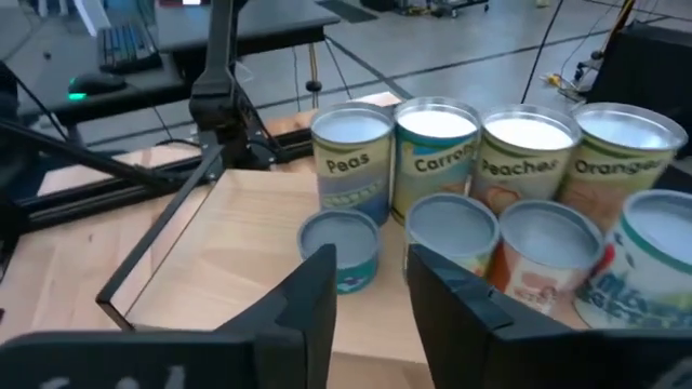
Query: If I'm looking through this camera, how far away is the surface at (660, 36)?
Result: By my estimate, the surface at (660, 36) is 194.1 cm from the camera.
Query: From the camera, how far is the surface at (43, 316)?
Result: The camera sees the surface at (43, 316) at a depth of 44.0 cm.
Query: what is distance of the surface at (446, 90) to the camera
Result: The z-distance from the camera to the surface at (446, 90) is 285.6 cm.
Query: Distance of the surface at (460, 72) from the lens?
Result: The distance from the camera to the surface at (460, 72) is 309.0 cm.
